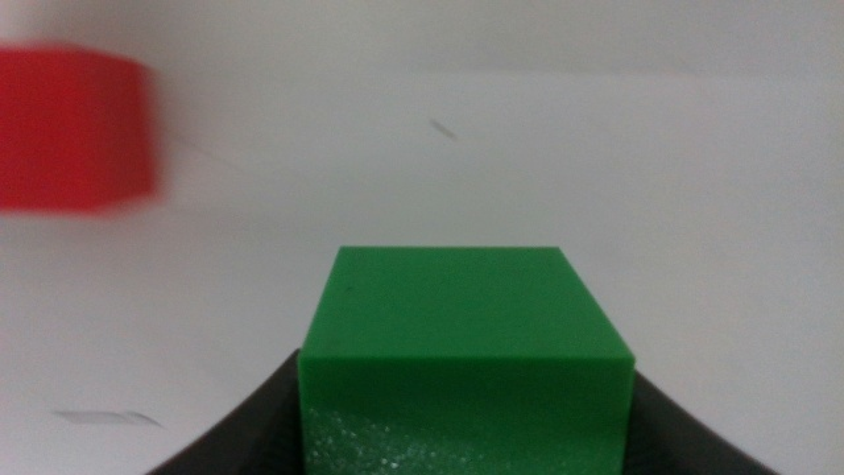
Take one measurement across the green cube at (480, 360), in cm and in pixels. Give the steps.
Actual size: about 5.8 cm
Endpoints: (298, 360), (634, 360)
Size in the image = 634 - 298 = 336 px
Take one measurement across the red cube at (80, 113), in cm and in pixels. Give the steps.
Actual size: about 4.7 cm
Endpoints: (80, 46), (80, 214)
Size in the image = 214 - 46 = 168 px
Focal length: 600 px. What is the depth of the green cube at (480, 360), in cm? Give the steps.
Depth = focal length * actual size / size in the image = 600 * 5.8 / 336 = 10.4 cm
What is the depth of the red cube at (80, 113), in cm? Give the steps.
Depth = focal length * actual size / size in the image = 600 * 4.7 / 168 = 16.8 cm
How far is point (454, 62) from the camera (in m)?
0.234
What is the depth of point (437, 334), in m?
0.108
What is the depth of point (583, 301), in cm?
12.5
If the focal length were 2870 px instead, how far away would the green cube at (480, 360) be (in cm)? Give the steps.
Depth = focal length * actual size / size in the image = 2870 * 5.8 / 336 = 49.5 cm
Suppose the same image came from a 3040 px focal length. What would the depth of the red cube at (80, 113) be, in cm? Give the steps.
Depth = focal length * actual size / size in the image = 3040 * 4.7 / 168 = 85.0 cm
